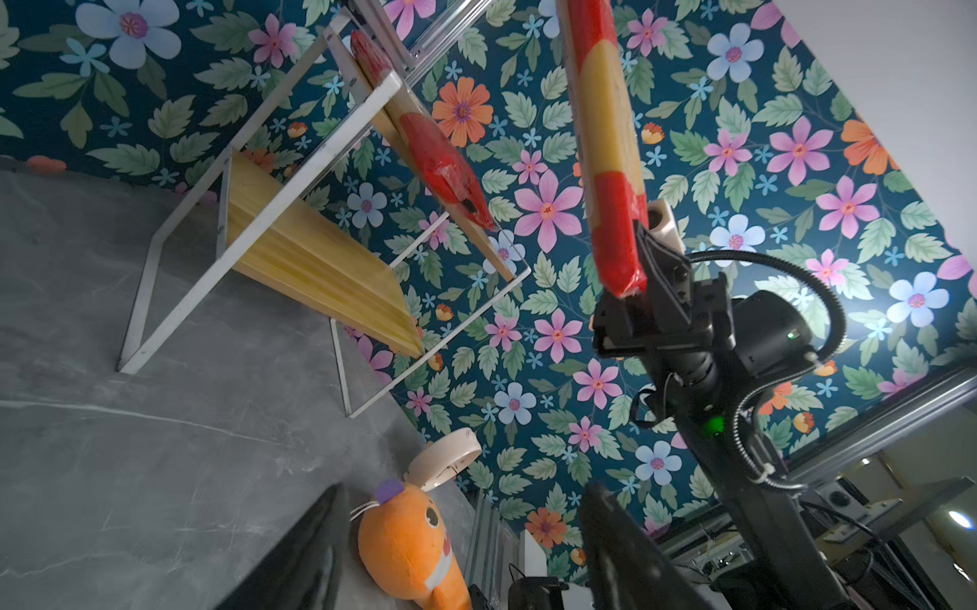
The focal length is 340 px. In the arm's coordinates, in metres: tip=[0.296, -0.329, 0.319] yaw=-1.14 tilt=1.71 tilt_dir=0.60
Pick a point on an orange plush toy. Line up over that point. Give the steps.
Orange plush toy: at (405, 545)
Going straight down, the gripper lands: below the image
Gap right in the image ≈ 0.147 m
Gap up in the image ≈ 0.223 m
Image right, in the arm's axes = (cos(yaw), sin(yaw)) = (cos(-1.14), sin(-1.14)) = (0.418, -0.909)
Image up, in the arm's axes = (-sin(yaw), cos(yaw)) = (0.909, 0.418)
Move = gap right × image right + gap up × image up = 0.147 × (0.418, -0.909) + 0.223 × (0.909, 0.418) = (0.264, -0.040) m
Target = tip + move = (0.296, -0.329) + (0.264, -0.040) = (0.560, -0.369) m
Length of the move = √(0.264² + (-0.040)²) = 0.267 m
Lined up before moving (within 0.02 m)? 0.267 ≥ 0.02, so no
